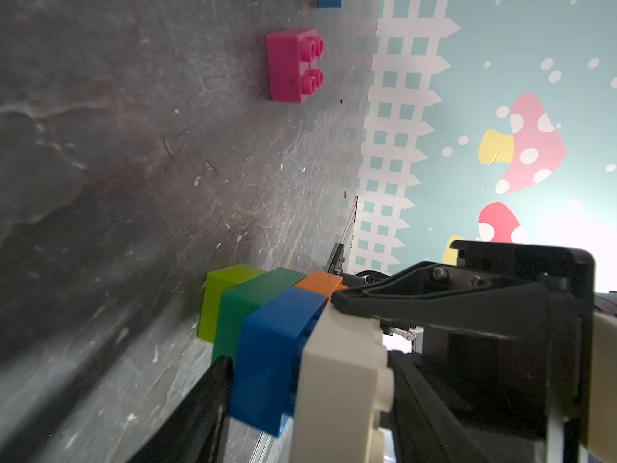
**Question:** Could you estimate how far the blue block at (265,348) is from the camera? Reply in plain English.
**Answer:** From the viewpoint of this photo, the blue block at (265,348) is 0.089 m away.

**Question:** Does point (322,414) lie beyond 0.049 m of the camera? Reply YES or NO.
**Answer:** YES

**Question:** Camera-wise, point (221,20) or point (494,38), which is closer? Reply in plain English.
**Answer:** Looking at point (221,20) and point (494,38), what sits nearer the lens is point (221,20).

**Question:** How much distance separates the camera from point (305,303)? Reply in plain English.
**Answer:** In this image, the depth of point (305,303) is roughly 0.113 m.

